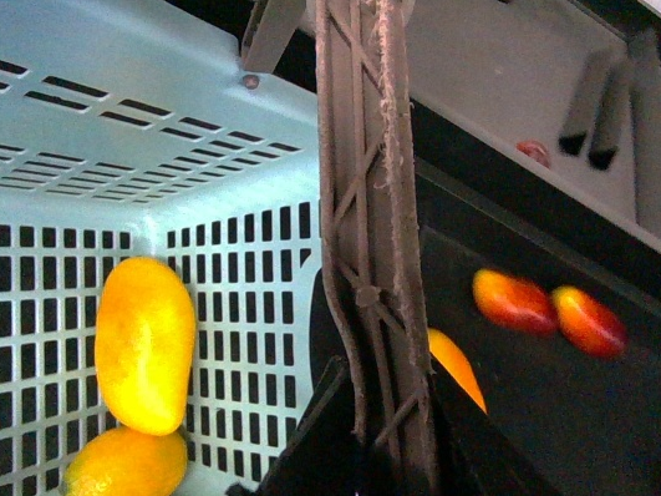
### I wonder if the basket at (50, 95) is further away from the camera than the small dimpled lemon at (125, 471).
No

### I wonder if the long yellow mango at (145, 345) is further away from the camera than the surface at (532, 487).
Yes

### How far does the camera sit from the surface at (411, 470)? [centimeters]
About 7.4 cm.

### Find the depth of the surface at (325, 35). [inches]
Roughly 3.2 in.

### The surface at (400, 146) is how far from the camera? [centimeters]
It's roughly 8.3 cm from the lens.

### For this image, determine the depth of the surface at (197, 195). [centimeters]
I'd estimate 31.5 cm.

